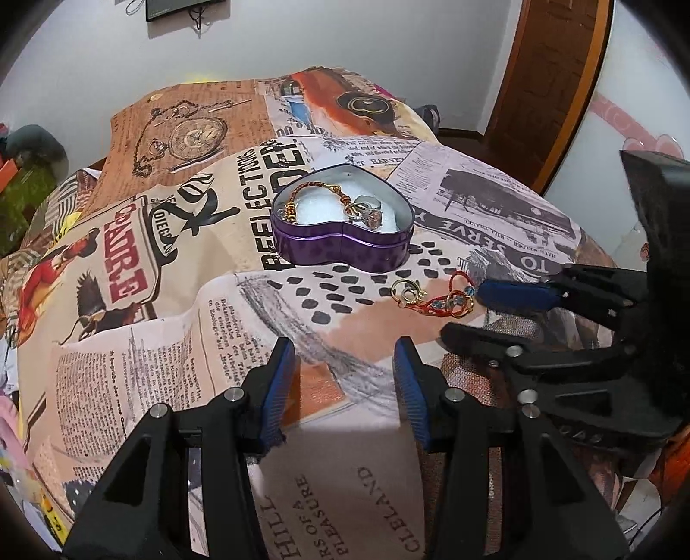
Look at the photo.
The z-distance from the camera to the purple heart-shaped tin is 7 inches.
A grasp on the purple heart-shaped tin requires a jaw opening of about 4 inches.
